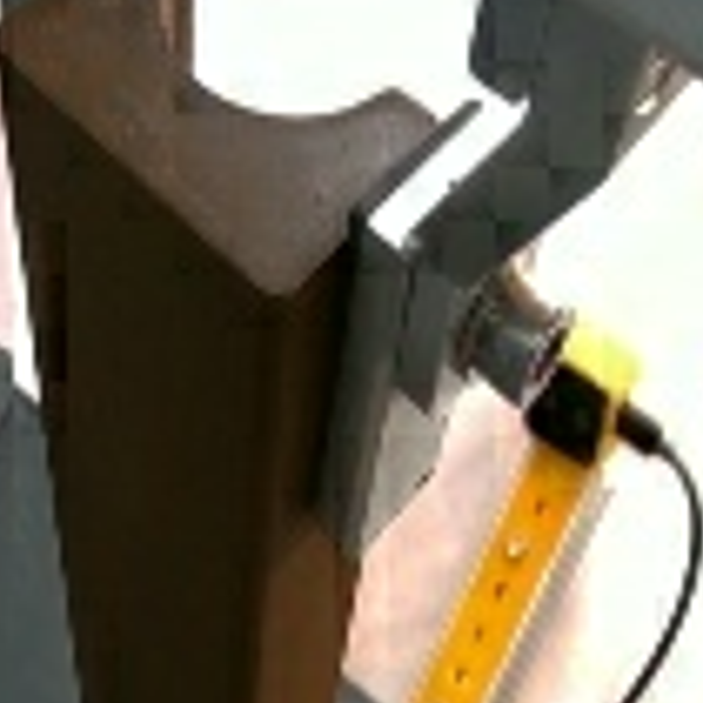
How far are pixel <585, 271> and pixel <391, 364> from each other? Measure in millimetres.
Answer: 550
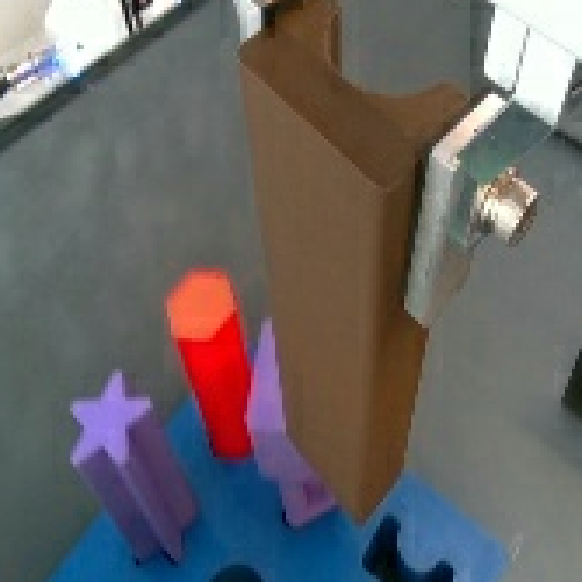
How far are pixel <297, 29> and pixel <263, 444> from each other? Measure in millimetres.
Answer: 180
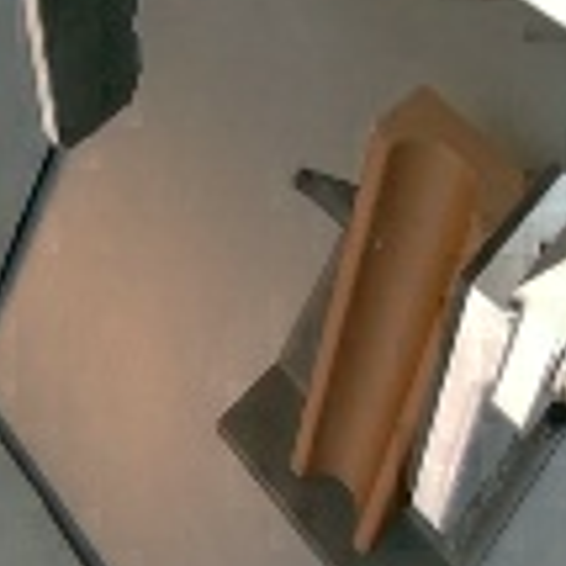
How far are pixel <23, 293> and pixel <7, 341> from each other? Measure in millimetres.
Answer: 27
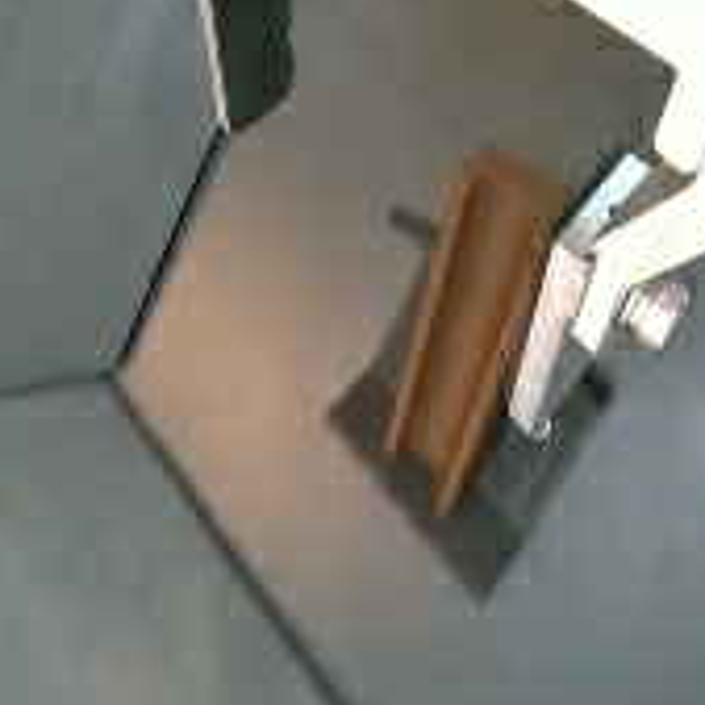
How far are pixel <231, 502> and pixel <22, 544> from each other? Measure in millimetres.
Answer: 147
